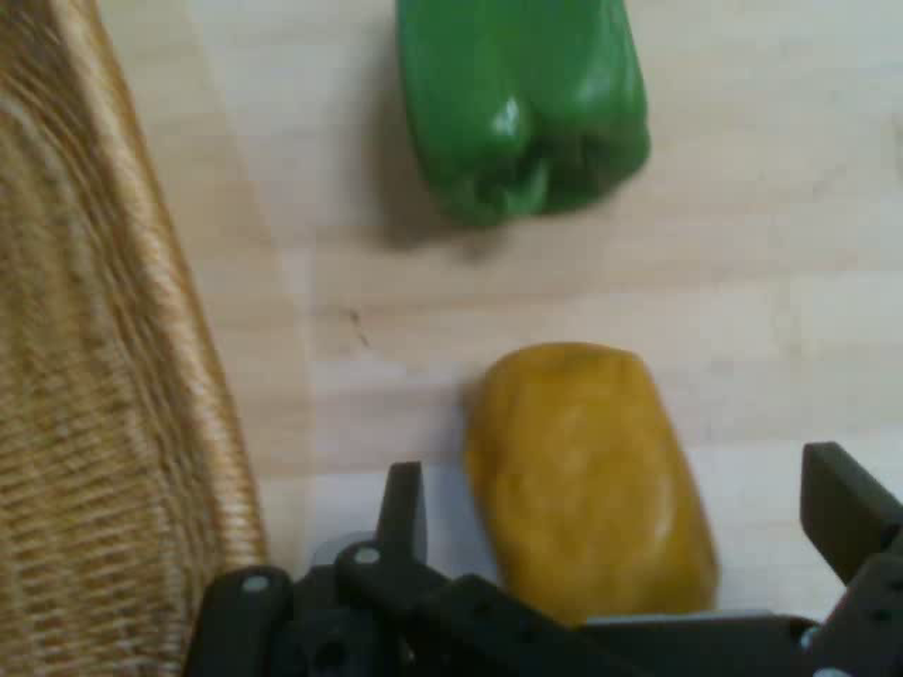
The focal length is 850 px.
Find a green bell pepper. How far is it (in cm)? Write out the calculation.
Pixel: (522, 105)
Endpoints: (405, 117), (645, 91)
Size in pixels = sqrt((645 - 405)**2 + (117 - 91)**2) = 241 px
True size ~ 6.1 cm
Distance = focal length * true size / size in pixels = 850 * 6.1 / 241 = 21.5 cm
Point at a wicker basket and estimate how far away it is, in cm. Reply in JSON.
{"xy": [100, 422], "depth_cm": 26.5}
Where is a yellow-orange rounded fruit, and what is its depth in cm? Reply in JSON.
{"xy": [587, 474], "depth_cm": 21.3}
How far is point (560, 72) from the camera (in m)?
0.21
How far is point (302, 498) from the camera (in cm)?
26.4
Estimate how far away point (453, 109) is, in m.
0.21
